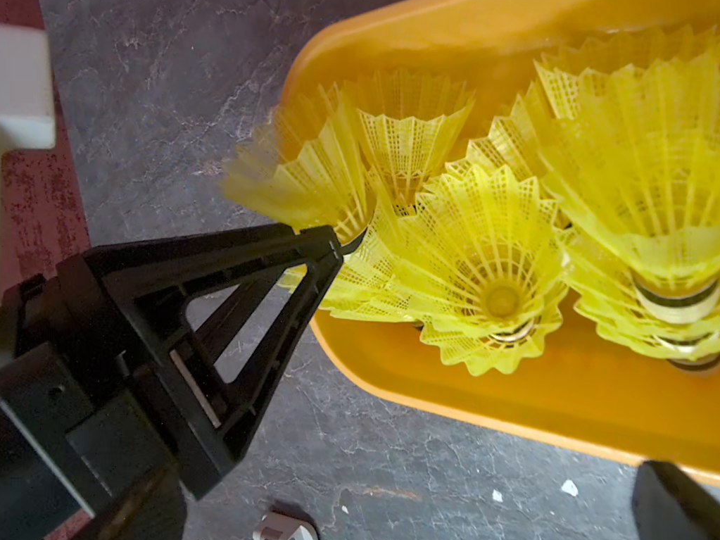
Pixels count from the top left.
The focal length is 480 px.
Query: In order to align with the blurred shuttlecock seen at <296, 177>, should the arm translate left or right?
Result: left
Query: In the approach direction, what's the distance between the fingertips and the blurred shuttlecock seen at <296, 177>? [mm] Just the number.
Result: 127
